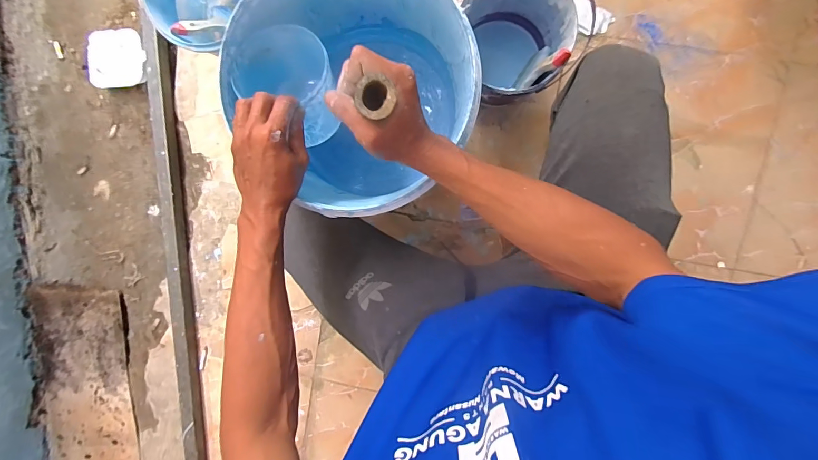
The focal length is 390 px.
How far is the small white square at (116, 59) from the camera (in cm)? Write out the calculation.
Endpoints: (117, 28), (117, 89)
True span ≈ 12.7 cm
Span in the image = 89 − 28 = 61 px
Depth = focal length × true span / span in the image = 390 × 12.7 / 61 = 81.2 cm
